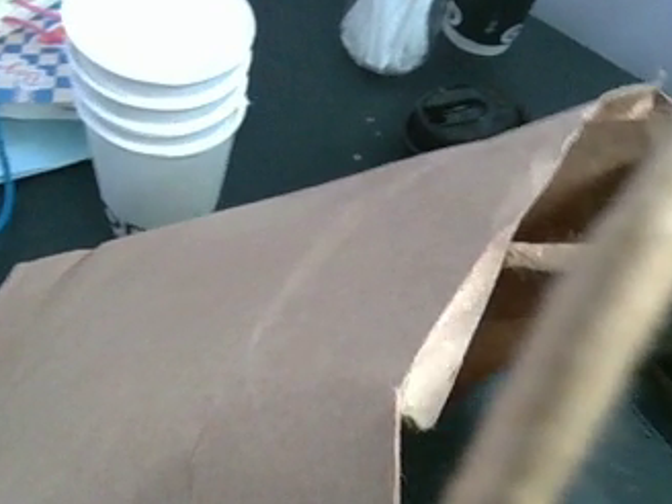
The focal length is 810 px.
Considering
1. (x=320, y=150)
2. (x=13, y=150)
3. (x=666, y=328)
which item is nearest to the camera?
(x=666, y=328)

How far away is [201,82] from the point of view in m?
0.382

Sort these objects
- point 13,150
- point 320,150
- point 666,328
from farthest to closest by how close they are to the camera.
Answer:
point 320,150
point 13,150
point 666,328

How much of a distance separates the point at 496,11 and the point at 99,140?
358 millimetres

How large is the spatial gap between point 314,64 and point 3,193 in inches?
9.82

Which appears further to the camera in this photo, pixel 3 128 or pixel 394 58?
pixel 394 58

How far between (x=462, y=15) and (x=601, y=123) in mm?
506

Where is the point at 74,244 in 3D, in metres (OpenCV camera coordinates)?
(-0.158, -0.004, 0.501)

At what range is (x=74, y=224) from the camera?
1.670 ft

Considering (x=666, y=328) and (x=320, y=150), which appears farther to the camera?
(x=320, y=150)

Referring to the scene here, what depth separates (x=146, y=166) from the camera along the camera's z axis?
423 mm

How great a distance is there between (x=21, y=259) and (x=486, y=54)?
0.404m

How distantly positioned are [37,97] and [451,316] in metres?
0.445

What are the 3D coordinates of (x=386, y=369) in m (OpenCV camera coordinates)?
(0.008, 0.019, 0.127)

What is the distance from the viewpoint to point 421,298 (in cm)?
13.8

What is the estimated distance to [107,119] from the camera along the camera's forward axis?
39.8 centimetres

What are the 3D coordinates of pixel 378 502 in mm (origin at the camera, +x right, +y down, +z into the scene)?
(6, 36, 114)

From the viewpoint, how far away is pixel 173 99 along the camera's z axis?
386 mm

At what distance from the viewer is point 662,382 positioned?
0.188 m

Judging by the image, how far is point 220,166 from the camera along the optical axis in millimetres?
457

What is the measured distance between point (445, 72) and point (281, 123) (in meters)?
0.153

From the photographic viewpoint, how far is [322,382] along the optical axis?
0.136 m

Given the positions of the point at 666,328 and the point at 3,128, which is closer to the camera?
the point at 666,328
